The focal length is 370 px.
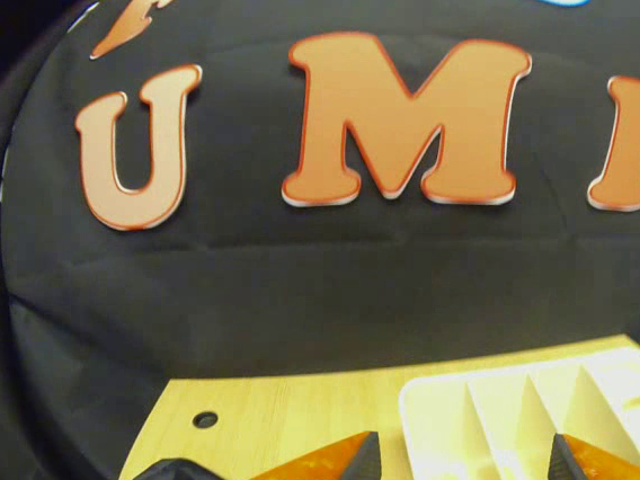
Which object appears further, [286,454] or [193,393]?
[193,393]

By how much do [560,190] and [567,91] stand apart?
0.681ft

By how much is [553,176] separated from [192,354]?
81.5 cm

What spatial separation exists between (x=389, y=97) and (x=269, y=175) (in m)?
0.222

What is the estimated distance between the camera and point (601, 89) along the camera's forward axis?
443 mm

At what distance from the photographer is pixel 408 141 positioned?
0.516m

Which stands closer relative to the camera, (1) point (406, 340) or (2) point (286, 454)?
(2) point (286, 454)

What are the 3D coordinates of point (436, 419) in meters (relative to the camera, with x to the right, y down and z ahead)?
(0.134, 0.257, 0.384)

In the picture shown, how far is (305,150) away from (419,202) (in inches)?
7.97

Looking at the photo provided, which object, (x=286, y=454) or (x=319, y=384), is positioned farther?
(x=319, y=384)

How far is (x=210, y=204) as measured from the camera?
60.5cm

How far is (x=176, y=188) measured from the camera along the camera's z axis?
586mm

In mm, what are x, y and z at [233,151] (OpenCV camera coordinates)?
(-150, -163, 567)

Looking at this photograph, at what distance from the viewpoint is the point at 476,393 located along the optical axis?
358mm

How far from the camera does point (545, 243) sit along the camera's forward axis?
0.556 meters

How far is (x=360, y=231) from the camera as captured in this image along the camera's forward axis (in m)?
0.589

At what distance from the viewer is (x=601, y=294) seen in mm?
555

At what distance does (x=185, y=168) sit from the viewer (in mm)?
576

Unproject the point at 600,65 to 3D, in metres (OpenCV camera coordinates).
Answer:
(0.423, -0.387, 0.427)

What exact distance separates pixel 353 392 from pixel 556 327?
0.450 m

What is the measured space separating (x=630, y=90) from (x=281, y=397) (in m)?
0.944
